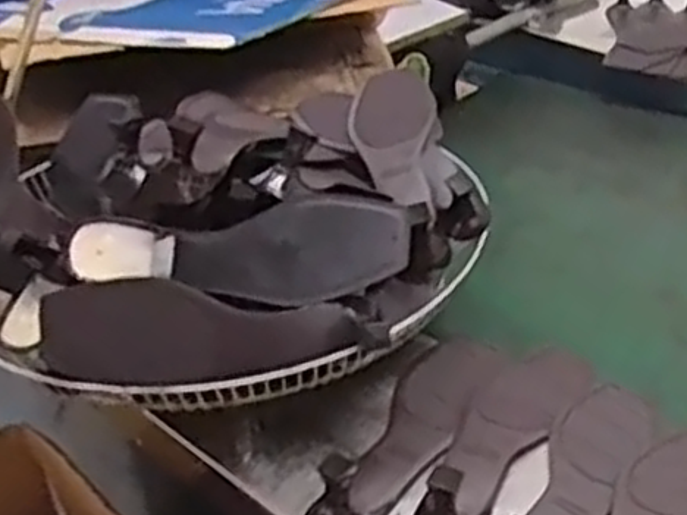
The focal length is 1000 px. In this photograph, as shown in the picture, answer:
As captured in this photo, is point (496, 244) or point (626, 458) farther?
point (496, 244)

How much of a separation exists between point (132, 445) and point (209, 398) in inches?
18.39

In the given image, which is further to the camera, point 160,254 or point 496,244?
point 496,244

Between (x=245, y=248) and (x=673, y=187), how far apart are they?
558mm

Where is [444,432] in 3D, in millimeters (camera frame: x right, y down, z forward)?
(72, 121, 718)

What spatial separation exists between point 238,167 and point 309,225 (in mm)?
72

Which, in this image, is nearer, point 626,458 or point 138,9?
point 626,458

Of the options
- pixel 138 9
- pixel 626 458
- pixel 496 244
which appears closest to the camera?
pixel 626 458

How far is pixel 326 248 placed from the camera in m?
0.720

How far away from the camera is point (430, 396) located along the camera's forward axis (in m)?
0.746

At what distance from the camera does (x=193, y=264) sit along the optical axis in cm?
72.1

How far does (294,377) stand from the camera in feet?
2.344

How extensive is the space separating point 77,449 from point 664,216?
657 millimetres

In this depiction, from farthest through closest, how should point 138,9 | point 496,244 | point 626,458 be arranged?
1. point 138,9
2. point 496,244
3. point 626,458

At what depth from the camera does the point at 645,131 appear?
1.222 m

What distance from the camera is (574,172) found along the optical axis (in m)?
1.098

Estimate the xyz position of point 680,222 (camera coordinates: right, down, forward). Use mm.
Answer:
(349, -35, 1008)

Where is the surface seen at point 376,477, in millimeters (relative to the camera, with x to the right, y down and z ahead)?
(24, 146, 696)

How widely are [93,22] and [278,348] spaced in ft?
1.662

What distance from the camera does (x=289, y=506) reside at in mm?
708

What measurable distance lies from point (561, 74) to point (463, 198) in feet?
2.121

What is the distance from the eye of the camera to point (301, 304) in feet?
2.329

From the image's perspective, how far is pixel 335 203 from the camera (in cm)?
72.9
